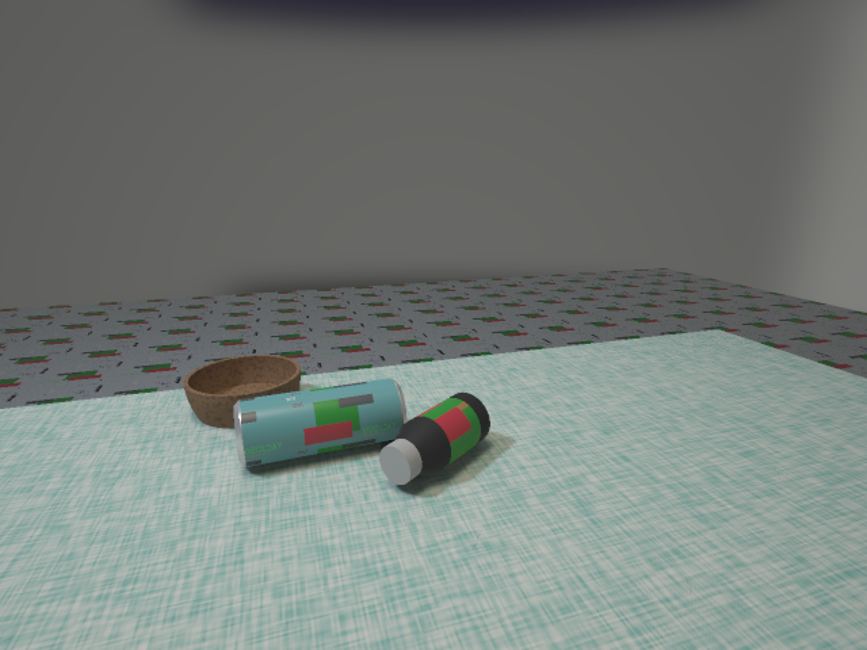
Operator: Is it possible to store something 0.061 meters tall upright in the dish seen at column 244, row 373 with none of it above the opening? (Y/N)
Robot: N.
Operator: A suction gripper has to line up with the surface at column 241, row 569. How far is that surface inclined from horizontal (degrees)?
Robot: 0 degrees.
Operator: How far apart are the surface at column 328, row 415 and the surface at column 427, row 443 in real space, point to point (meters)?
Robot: 0.086 meters.
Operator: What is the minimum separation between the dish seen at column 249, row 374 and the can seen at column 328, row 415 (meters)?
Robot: 0.029 meters.
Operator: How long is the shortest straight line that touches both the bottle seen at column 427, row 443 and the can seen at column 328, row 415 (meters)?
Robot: 0.012 meters.
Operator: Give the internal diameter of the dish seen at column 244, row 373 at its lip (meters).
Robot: 0.101 meters.
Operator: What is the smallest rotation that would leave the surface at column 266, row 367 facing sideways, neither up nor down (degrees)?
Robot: 9 degrees.
